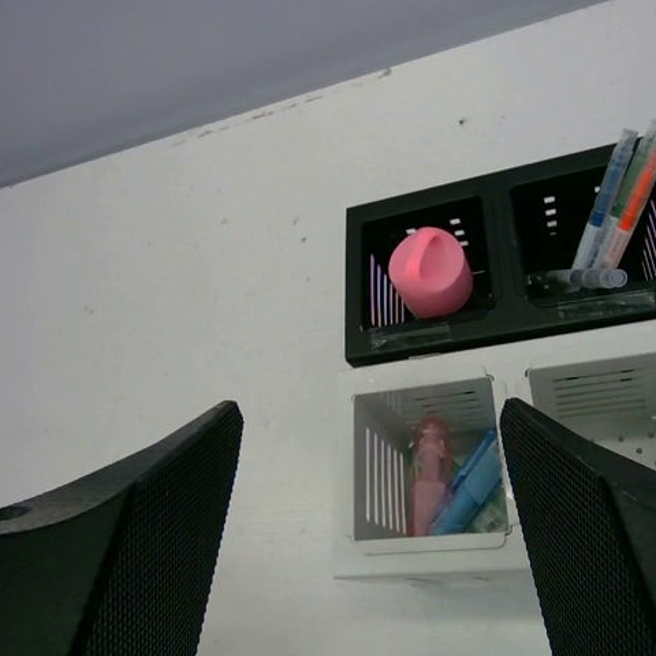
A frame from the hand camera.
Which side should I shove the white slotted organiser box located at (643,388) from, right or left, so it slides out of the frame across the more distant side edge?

Right

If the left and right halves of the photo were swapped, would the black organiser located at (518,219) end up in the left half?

Yes

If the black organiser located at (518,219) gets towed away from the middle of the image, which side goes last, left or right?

Left

